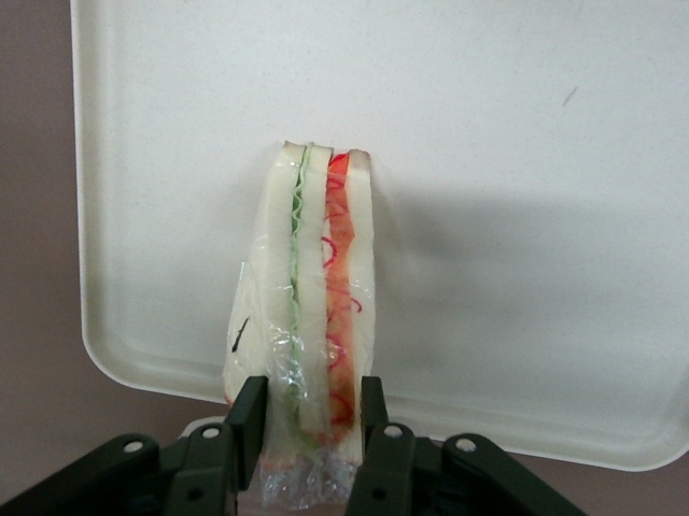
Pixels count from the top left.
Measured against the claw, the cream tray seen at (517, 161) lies right.
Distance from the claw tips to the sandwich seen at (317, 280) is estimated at 4.6 centimetres.
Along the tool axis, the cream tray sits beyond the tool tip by 6.5 centimetres.
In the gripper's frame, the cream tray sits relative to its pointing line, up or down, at 9.5 centimetres up.
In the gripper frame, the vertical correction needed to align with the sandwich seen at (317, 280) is 4.5 centimetres up.
